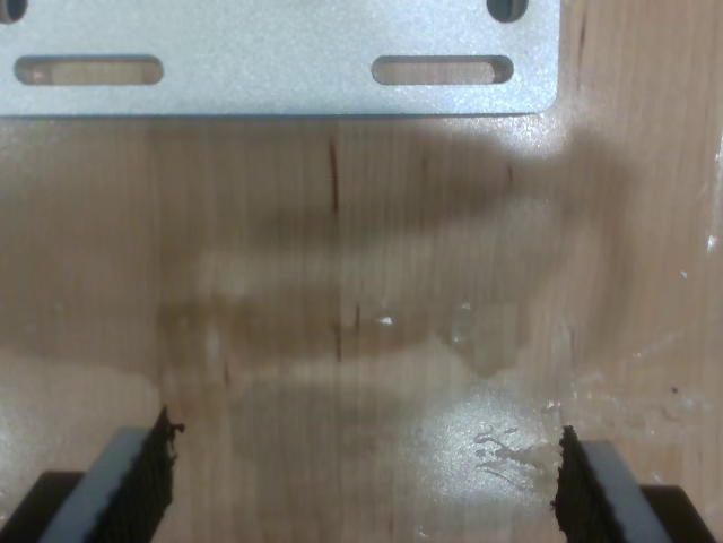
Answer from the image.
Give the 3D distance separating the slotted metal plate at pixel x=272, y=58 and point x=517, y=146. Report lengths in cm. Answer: 5.8
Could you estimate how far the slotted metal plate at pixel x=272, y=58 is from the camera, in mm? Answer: 148
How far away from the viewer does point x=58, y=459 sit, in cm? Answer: 16.6
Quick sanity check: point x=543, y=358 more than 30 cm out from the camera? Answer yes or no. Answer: no
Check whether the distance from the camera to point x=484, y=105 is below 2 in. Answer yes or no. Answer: no
